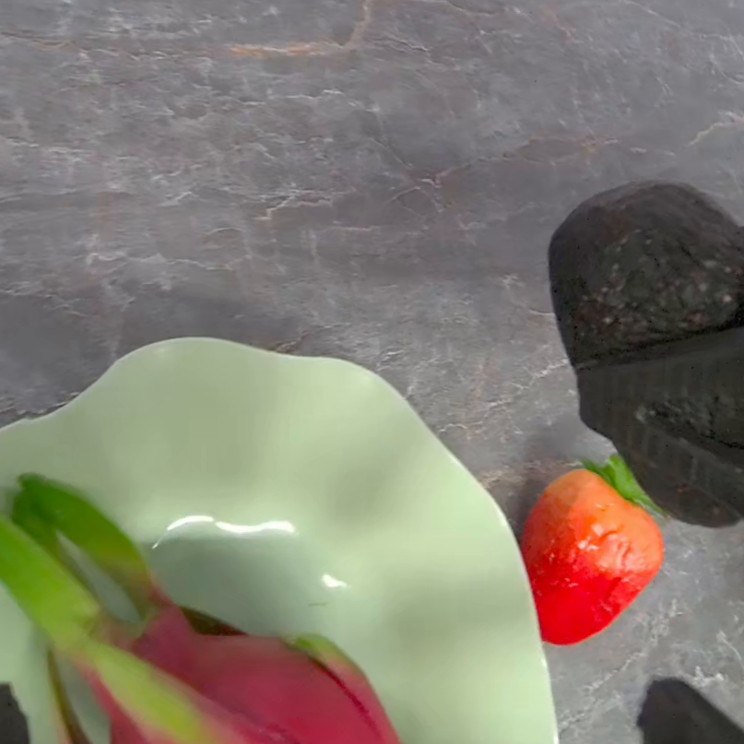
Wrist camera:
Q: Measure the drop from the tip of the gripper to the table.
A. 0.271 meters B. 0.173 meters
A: B
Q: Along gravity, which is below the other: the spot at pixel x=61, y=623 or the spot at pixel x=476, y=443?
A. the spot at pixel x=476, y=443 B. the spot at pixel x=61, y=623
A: A
